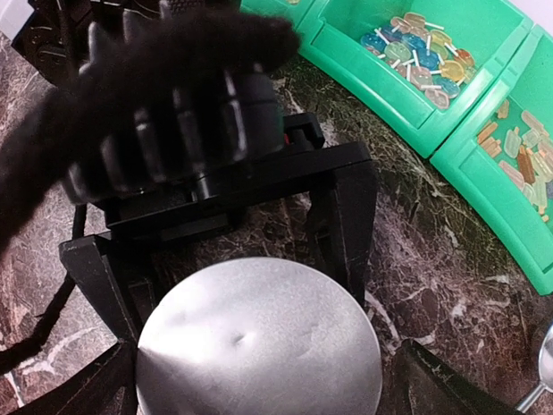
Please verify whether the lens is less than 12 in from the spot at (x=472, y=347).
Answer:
Yes.
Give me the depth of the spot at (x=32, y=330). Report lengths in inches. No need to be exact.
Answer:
The spot at (x=32, y=330) sits 6 in from the camera.
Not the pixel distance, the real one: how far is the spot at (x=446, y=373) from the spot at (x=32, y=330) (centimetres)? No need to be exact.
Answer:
Going straight from the spot at (x=446, y=373) to the spot at (x=32, y=330) covers 22 cm.
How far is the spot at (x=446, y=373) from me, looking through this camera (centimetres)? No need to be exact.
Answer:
The distance between the lens and the spot at (x=446, y=373) is 7 cm.
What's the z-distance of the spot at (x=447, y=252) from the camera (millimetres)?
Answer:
From the lens, the spot at (x=447, y=252) is about 175 mm away.
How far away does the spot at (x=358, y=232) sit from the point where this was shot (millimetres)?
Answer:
In this image, the depth of the spot at (x=358, y=232) is roughly 118 mm.
